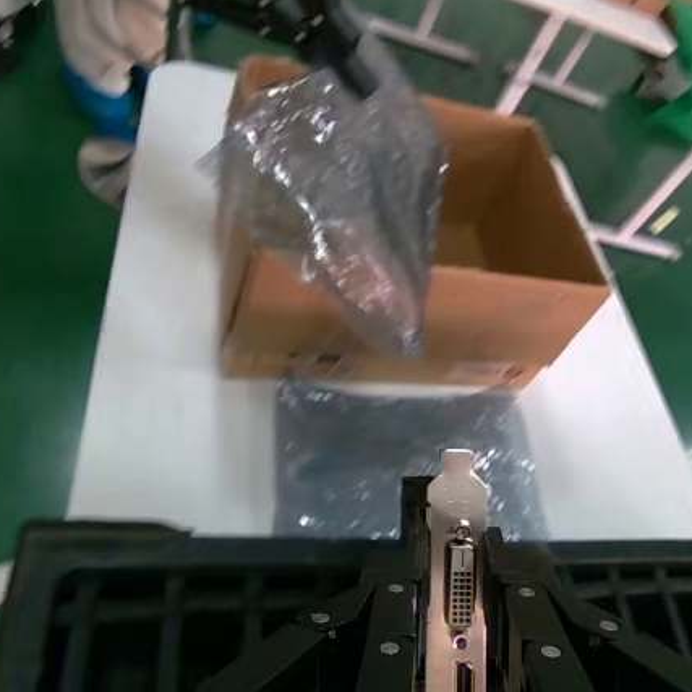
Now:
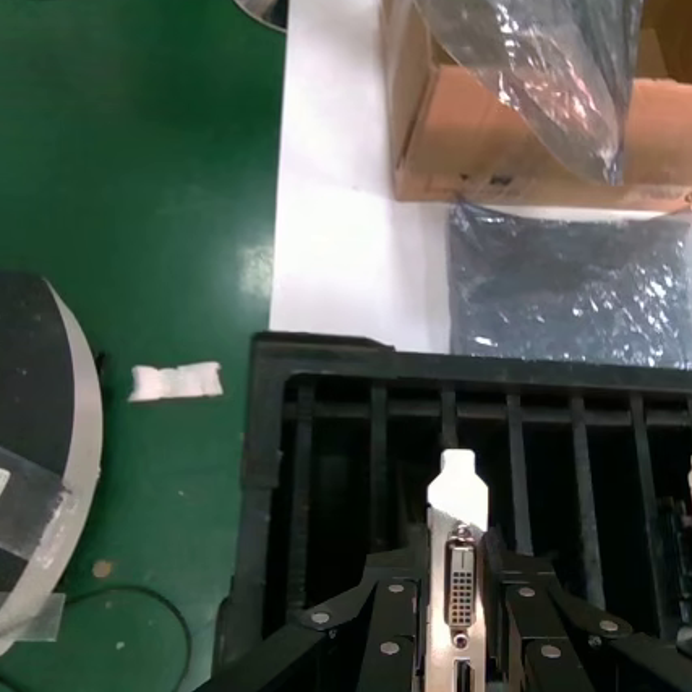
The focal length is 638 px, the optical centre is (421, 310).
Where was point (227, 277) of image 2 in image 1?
[45, 465]
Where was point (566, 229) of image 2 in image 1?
[394, 405]
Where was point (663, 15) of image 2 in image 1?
[478, 216]
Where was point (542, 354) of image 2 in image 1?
[367, 532]
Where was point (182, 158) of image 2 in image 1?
[7, 335]
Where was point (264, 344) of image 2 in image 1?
[36, 535]
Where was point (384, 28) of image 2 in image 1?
[221, 216]
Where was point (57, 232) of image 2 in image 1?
out of view
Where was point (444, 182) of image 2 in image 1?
[272, 360]
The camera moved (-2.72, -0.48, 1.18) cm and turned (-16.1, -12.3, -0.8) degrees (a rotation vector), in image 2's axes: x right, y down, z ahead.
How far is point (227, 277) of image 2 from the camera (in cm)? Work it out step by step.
In image 1: (45, 465)
Lens distortion: small
Corrected for the turn = (45, 465) rotated by (16.1, 12.3, 0.8) degrees = (218, 273)
Disparity in x = 218 − 227 = -9 px, too small to triangulate
Estimated depth ≈ 116.6 cm
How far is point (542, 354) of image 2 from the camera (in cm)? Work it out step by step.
In image 1: (367, 532)
Lens distortion: small
Corrected for the turn = (367, 532) rotated by (16.1, 12.3, 0.8) degrees = (503, 345)
Disparity in x = 503 − 542 = -39 px
Pixels from centre = 503 − 421 = 82 px
Depth = (focal length × move right − pixels from centre × move ahead) ÷ disparity = (638 × (-2.72) − 82 × 1.18) ÷ (-39) = (-1735.36 − 96.76) ÷ (-39) = -1832.12 ÷ (-39) = 47.0 cm
